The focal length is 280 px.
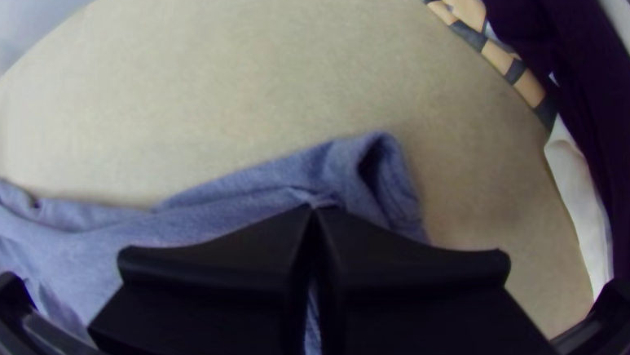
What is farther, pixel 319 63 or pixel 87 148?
pixel 87 148

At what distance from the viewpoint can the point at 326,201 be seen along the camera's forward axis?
4.33 inches

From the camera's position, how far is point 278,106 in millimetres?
128

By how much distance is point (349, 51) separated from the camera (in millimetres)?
123

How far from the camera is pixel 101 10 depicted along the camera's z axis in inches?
6.70

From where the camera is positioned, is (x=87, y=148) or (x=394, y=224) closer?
(x=394, y=224)

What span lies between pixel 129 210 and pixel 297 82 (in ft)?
0.400

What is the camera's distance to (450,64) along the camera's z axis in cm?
11.4

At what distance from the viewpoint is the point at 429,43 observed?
0.116m

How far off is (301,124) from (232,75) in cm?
4.7

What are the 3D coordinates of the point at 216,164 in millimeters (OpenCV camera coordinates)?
(-48, -5, 131)

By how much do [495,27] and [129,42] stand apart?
0.751 ft

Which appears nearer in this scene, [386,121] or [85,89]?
[386,121]

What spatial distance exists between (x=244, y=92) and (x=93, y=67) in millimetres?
155

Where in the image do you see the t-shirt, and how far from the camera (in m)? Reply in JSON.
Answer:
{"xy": [250, 210], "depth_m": 0.120}

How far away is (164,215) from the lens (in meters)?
0.127

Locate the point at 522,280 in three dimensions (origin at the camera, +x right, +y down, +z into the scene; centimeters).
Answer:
(9.8, 5.4, 10.0)

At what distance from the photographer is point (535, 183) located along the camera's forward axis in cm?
10.2
